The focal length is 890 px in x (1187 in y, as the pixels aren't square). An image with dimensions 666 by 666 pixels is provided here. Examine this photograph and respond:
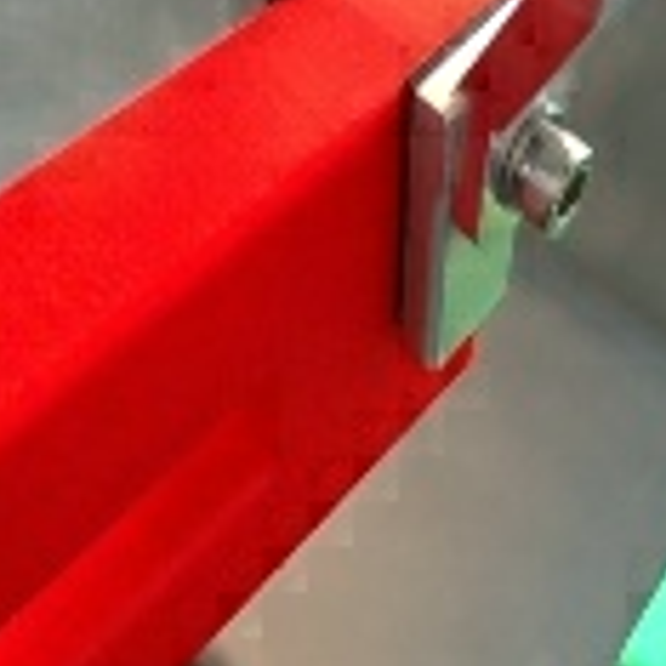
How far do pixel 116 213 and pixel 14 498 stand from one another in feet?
0.091

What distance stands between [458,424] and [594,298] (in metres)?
0.186

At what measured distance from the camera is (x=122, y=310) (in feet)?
0.322

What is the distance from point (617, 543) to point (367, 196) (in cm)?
33.6

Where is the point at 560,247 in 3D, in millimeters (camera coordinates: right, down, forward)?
(157, -44, 615)

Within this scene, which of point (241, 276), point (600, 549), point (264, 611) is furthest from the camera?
point (600, 549)

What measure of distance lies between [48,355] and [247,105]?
3.8 cm

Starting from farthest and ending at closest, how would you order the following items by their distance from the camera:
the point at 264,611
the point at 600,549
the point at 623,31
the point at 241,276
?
the point at 623,31 → the point at 600,549 → the point at 264,611 → the point at 241,276

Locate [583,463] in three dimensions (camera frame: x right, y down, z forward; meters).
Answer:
(0.129, 0.051, 0.456)

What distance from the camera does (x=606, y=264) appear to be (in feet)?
1.944

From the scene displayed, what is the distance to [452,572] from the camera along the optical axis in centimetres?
37.6

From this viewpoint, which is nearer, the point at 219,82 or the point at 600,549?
the point at 219,82

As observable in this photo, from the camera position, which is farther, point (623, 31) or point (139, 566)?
point (623, 31)

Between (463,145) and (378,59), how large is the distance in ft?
0.048

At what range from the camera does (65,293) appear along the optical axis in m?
0.099

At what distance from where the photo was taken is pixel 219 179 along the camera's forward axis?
109 mm

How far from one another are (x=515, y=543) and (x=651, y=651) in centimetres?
11.1

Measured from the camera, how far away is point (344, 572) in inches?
14.17

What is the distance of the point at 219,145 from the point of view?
11.2cm

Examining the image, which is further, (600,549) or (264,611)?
(600,549)

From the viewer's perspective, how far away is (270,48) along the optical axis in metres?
0.123

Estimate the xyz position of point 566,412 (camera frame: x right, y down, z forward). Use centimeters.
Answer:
(12.8, 3.3, 48.8)

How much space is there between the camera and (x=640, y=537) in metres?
0.423
